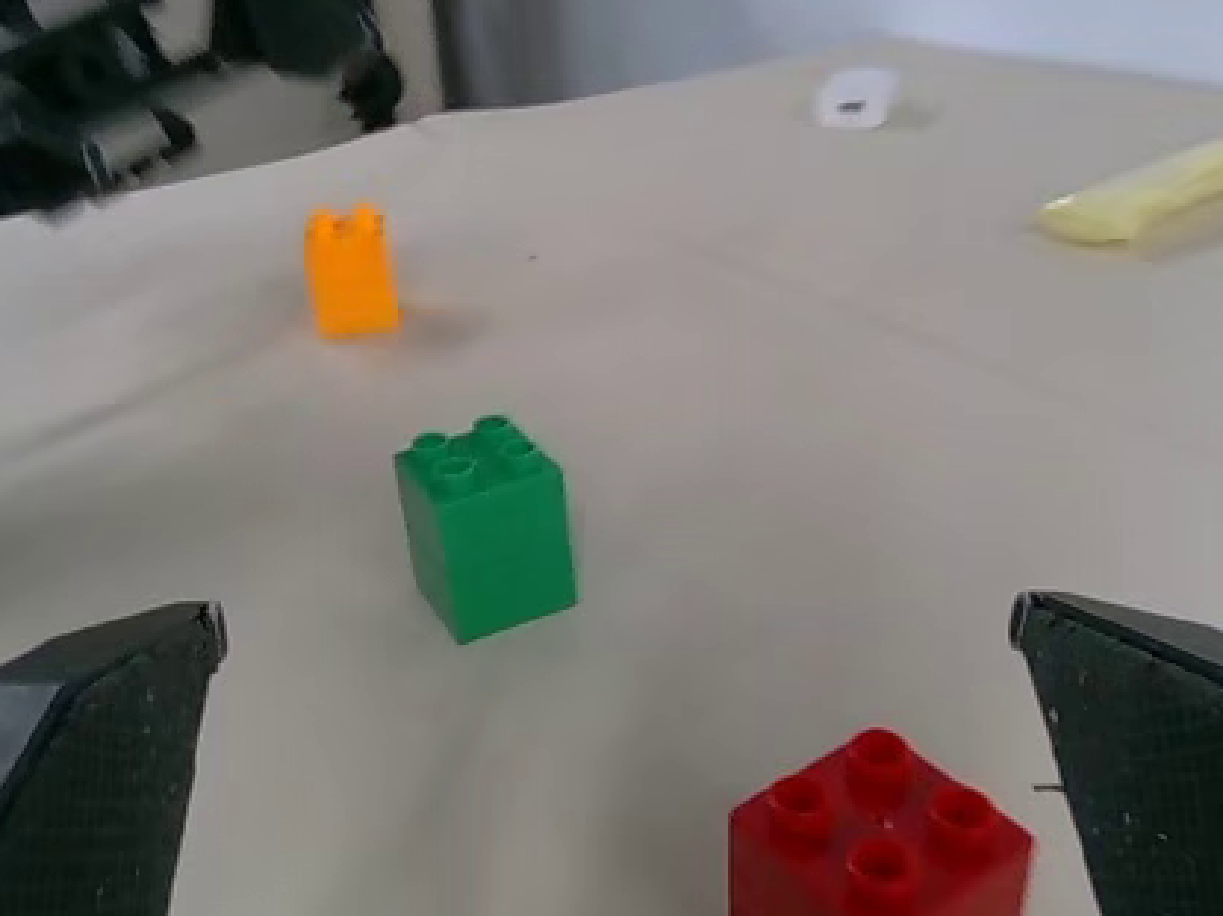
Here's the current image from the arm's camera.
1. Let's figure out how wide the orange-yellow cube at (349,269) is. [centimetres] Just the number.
3.2
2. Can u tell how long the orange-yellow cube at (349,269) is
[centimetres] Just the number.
4.9
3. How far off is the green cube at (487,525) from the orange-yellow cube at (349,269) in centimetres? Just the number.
20.9
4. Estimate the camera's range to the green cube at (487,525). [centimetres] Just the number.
26.1
